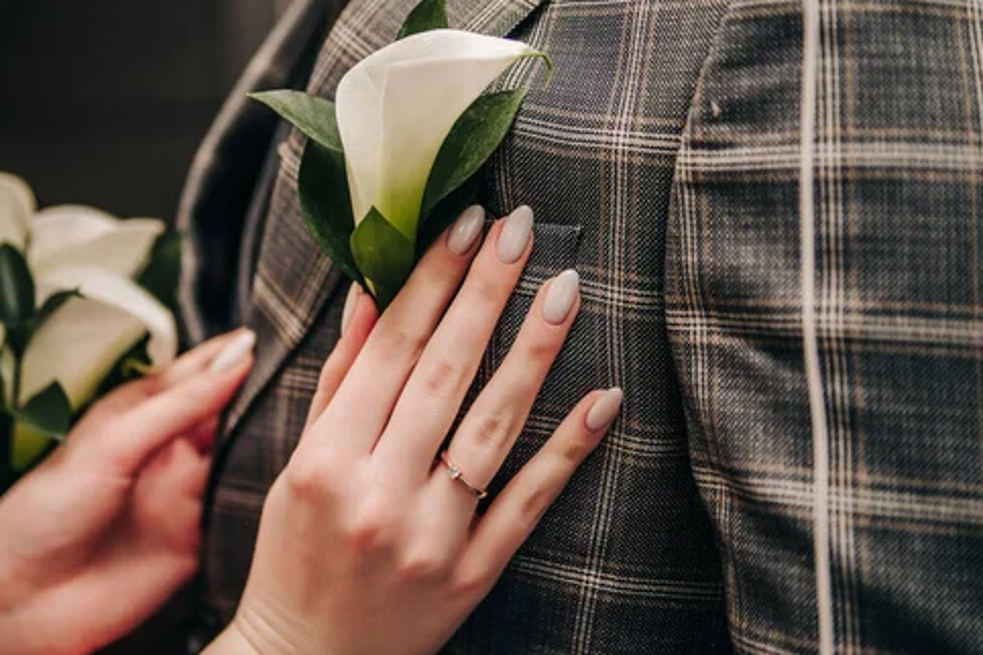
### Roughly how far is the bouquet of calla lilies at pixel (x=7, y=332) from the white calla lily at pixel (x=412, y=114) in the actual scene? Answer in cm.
Somewhere around 19.9 centimeters.

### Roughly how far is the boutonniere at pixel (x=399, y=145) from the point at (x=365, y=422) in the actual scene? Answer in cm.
Somewhere around 8.3 centimeters.

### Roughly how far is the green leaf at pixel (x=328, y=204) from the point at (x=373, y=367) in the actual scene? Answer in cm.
Somewhere around 5.0 centimeters.

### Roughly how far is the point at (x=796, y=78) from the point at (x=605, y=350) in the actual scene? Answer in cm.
Somewhere around 9.5 centimeters.

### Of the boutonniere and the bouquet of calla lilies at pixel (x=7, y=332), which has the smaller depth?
The boutonniere is nearer the lens.

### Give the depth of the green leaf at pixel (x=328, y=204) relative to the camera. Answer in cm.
The camera is 50.2 centimeters from the green leaf at pixel (x=328, y=204).

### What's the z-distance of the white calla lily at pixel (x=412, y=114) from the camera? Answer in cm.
The camera is 46.8 centimeters from the white calla lily at pixel (x=412, y=114).

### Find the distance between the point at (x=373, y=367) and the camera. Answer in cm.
I'd estimate 49.8 centimeters.

